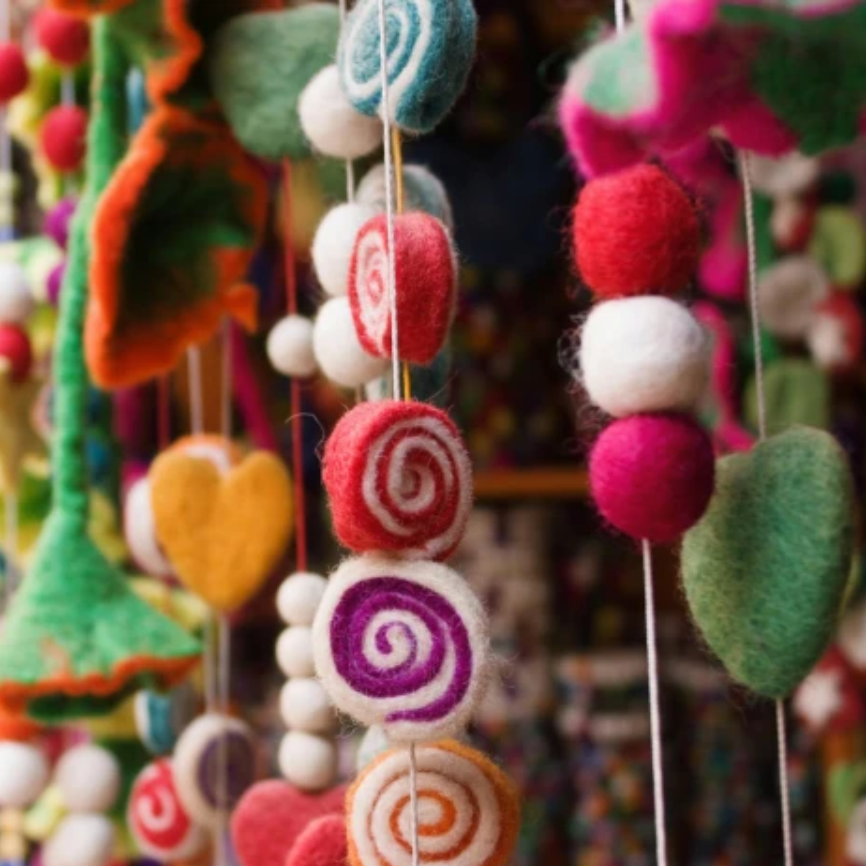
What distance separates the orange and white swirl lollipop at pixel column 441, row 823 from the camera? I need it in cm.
It's roughly 49.5 cm from the lens.
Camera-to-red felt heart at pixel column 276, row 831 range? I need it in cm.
About 61.1 cm from the camera.
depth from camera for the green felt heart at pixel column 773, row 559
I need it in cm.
Around 51.5 cm.
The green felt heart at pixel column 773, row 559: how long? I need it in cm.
That's around 6.4 cm.
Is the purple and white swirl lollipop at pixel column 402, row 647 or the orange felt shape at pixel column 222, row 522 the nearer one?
Looks like the purple and white swirl lollipop.
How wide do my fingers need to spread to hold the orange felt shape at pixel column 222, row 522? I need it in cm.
About 4.3 cm.
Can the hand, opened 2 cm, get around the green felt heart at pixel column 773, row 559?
Nope
